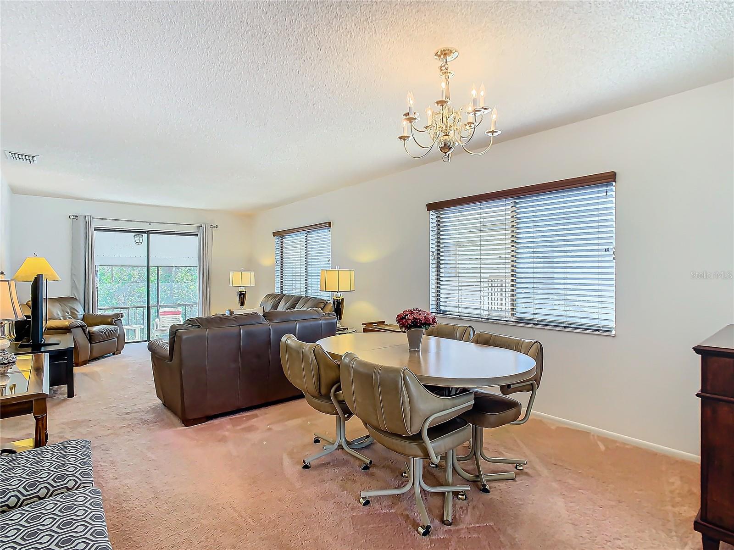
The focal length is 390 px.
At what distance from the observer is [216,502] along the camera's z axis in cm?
220

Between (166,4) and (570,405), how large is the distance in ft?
12.5

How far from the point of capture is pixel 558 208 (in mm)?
3363

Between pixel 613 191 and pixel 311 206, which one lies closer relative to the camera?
pixel 613 191

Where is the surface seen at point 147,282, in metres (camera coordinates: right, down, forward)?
(-4.09, 0.14, 7.29)

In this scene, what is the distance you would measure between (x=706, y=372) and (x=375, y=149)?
316 cm

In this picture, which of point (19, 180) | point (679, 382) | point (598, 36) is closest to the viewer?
point (598, 36)

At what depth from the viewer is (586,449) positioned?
2830mm

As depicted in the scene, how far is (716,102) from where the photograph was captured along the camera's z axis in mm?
2576

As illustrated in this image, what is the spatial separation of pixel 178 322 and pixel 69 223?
8.14 ft

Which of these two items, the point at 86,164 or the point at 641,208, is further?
the point at 86,164

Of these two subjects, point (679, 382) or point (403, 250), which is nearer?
point (679, 382)

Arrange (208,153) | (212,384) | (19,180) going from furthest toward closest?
(19,180)
(208,153)
(212,384)

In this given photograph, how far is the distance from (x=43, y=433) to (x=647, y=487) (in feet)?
11.2

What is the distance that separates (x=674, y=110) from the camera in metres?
2.74

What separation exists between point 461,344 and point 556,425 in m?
1.33

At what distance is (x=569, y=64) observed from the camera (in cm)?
233

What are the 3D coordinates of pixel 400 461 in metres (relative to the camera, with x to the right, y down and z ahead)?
(0.23, 1.27, 2.67)

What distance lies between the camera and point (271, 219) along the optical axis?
7672 mm

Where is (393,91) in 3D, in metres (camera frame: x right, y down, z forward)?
(0.18, -1.26, 2.68)

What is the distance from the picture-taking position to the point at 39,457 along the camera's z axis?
5.60ft

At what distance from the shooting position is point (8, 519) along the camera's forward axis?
51.0 inches

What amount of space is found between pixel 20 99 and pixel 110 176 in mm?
2407
